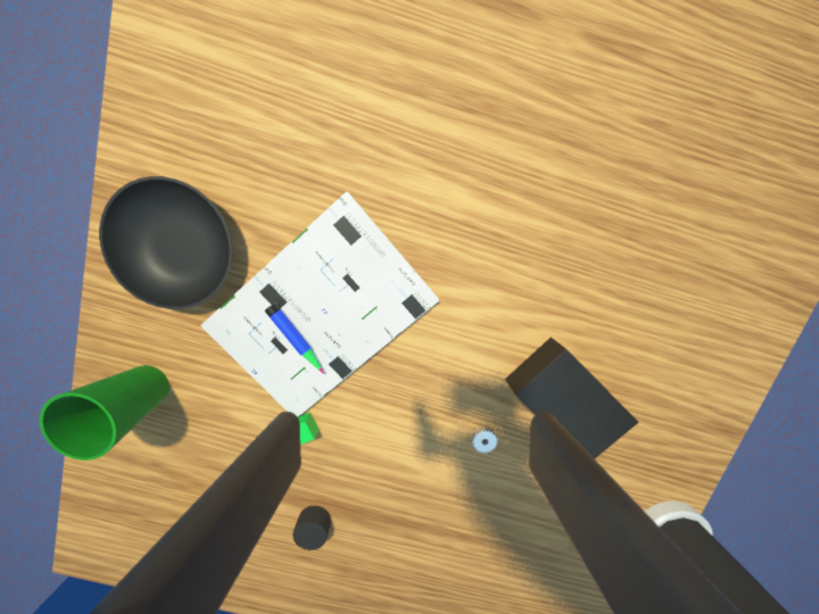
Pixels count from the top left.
**how far away is the block located at (307, 428) from the camera in this shot
[inches]**
16.2 inches.

**left shift needed to align gripper with the bowl located at (165, 242)? Return a boolean.**
True

**Say whether the marker located at (291, 334) is less than 20 inches from the pincer tips. Return a boolean.**
True

**How far apart are the fingertips and the cap located at (312, 528)? [inches]**
Looks like 15.9 inches.

**tool tip to the book located at (324, 303), distance please
[inches]**
It measures 11.5 inches.

**How far does the point at (371, 346) sit from the gripper fingertips? [inches]**
Around 11.2 inches to the point at (371, 346).

**Quick one: fingertip distance to the gear located at (487, 442)? [inches]**
About 13.6 inches straight-line.

**lateral offset of the block located at (307, 428) from the gripper fingers? [inches]**
I'd say 4.8 inches left.

